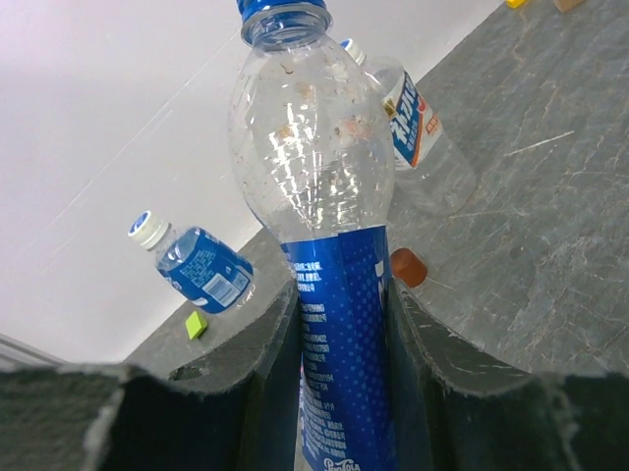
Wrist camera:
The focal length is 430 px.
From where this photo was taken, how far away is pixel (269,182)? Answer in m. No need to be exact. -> Depth: 0.11 m.
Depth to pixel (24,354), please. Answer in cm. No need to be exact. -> It's about 76 cm away.
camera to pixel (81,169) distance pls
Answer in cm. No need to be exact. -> Depth: 66 cm.
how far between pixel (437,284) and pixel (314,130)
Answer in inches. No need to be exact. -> Estimated: 12 in.
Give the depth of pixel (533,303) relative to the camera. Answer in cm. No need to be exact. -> 31 cm from the camera.
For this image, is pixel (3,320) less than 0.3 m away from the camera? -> nope
